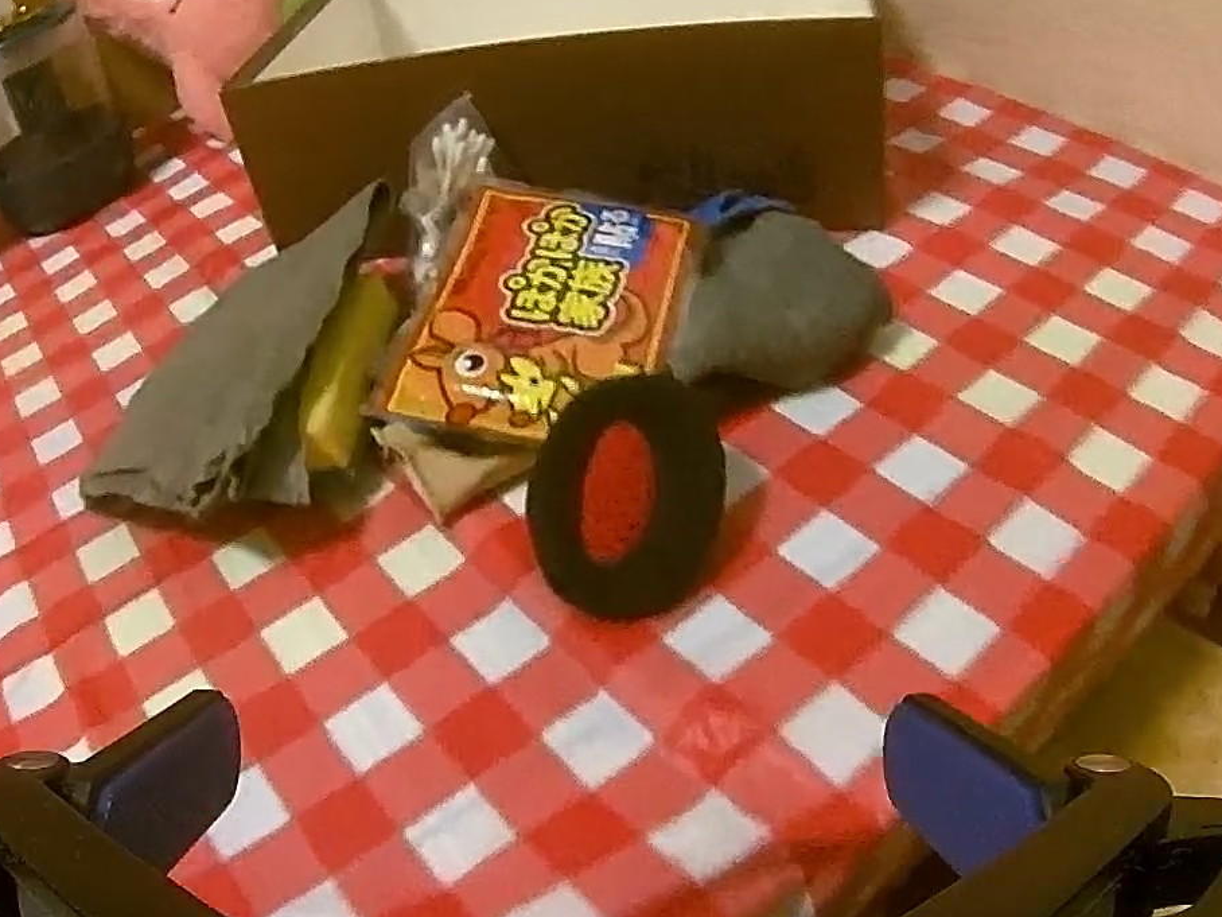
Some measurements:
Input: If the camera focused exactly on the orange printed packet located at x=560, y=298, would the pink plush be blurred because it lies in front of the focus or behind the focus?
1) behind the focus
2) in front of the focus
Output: 1
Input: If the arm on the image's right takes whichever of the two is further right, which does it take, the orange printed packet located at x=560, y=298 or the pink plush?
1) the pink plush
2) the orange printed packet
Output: 2
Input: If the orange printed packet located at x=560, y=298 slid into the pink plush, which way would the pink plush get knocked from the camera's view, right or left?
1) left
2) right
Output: 1
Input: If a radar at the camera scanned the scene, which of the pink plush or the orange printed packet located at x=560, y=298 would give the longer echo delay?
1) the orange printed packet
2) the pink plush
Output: 2
